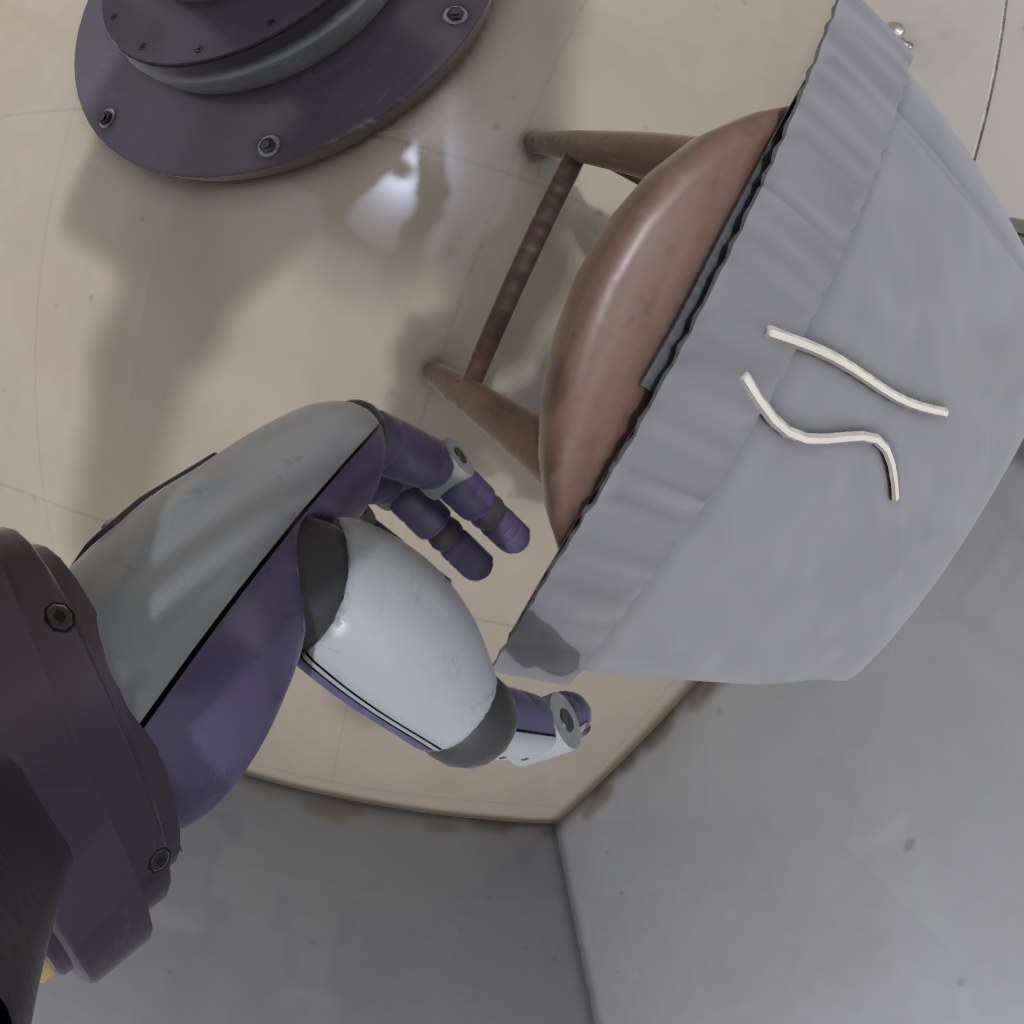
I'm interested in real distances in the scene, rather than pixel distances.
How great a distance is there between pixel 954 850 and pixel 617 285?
763mm

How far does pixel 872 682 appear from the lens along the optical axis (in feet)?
1.903

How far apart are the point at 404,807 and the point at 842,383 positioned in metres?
1.315

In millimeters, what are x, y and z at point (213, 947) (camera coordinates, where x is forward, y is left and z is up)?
(589, 606, -884)

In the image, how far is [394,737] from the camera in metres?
0.935

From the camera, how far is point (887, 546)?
193 millimetres

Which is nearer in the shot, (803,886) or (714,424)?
(714,424)

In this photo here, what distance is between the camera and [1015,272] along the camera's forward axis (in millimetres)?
122

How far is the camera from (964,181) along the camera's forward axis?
108mm

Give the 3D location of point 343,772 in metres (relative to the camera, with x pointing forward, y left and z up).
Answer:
(0.994, 0.392, -0.606)

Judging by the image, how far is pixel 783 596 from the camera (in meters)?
0.201

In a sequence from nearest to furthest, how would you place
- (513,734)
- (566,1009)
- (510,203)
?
1. (513,734)
2. (510,203)
3. (566,1009)

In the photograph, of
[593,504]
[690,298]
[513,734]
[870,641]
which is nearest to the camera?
[513,734]

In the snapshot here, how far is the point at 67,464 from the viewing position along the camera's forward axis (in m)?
0.556

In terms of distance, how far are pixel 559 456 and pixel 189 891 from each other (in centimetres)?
119.2

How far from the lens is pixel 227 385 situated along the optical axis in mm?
551

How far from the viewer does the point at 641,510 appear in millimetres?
162

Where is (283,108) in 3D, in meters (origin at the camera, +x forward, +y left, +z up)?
(0.361, 0.243, 0.428)

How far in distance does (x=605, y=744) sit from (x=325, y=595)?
3.667ft

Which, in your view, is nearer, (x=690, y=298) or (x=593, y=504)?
(x=690, y=298)

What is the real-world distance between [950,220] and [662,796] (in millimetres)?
1091

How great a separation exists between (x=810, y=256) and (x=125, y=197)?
0.720m

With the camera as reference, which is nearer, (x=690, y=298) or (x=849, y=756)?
(x=690, y=298)
